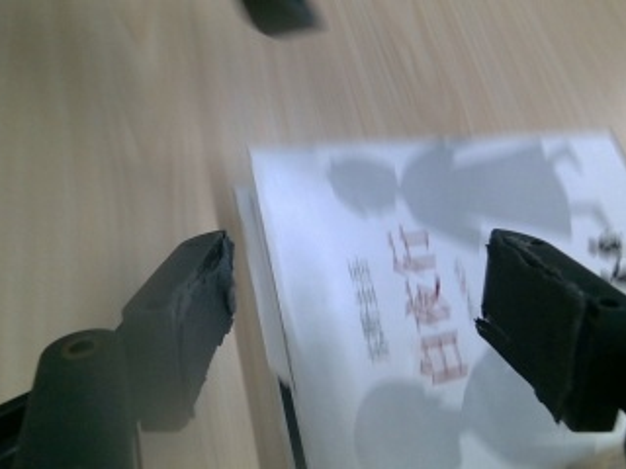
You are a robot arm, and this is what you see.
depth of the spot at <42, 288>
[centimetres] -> Approx. 17.8 centimetres
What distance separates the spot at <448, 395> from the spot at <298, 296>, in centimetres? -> Approx. 6.7 centimetres
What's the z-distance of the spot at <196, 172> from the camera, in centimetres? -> Approx. 21.7 centimetres
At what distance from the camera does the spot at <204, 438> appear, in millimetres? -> Approx. 171 millimetres
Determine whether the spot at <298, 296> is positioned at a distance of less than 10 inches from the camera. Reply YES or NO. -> YES
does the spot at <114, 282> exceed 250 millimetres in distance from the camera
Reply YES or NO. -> NO
